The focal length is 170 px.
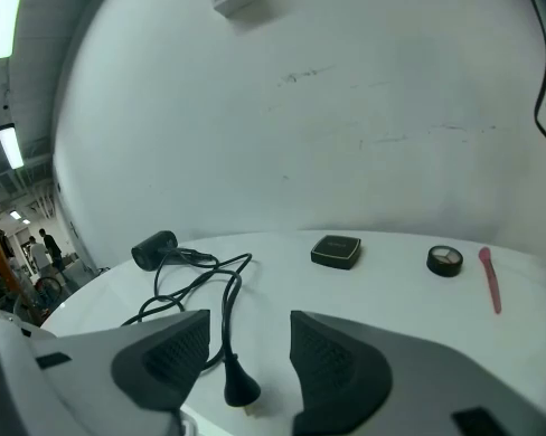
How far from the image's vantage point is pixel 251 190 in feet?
1.262

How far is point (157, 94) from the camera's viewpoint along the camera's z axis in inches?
14.20

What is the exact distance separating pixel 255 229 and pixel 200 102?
343 mm

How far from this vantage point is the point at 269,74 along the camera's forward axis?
0.914ft

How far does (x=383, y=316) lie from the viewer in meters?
0.136

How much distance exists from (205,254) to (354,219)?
0.997 ft

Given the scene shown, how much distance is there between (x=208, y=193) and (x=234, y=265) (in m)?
0.233

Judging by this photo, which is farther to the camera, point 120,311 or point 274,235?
point 274,235

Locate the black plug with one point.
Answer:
[241,385]

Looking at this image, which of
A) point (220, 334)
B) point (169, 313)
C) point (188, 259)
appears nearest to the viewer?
point (220, 334)

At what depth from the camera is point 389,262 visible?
203 millimetres

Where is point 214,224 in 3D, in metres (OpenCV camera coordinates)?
(-0.166, 0.017, 0.460)

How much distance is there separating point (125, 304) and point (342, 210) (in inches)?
17.62

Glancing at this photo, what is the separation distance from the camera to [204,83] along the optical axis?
1.044 ft

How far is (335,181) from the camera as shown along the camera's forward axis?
0.318m

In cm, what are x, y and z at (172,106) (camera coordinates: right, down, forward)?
(-25.9, -30.9, 36.4)

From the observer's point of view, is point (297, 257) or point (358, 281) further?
point (297, 257)

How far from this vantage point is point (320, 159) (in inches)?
12.34
